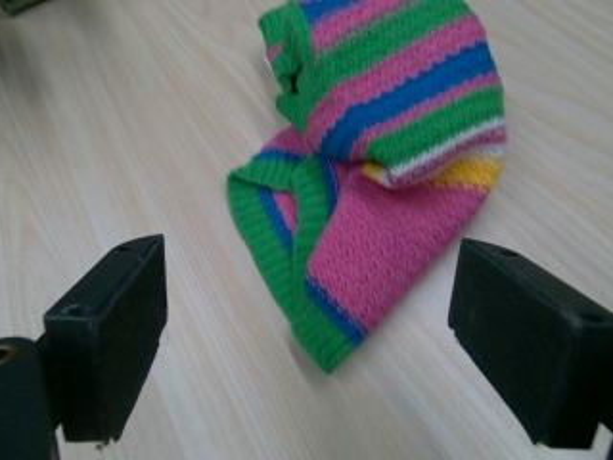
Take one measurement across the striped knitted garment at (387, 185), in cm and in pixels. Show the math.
True size ~ 12.7 cm
Opposite edges: (228, 185), (491, 185)
Size in pixels = 491 - 228 = 263 px
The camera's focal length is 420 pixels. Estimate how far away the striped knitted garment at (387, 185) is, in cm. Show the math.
Distance = focal length * true size / size in pixels = 420 * 12.7 / 263 = 20.3 cm
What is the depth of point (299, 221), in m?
0.205
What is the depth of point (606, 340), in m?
0.063
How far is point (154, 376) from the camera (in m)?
0.195
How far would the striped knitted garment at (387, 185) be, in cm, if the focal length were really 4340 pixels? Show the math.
Distance = focal length * true size / size in pixels = 4340 * 12.7 / 263 = 209.6 cm
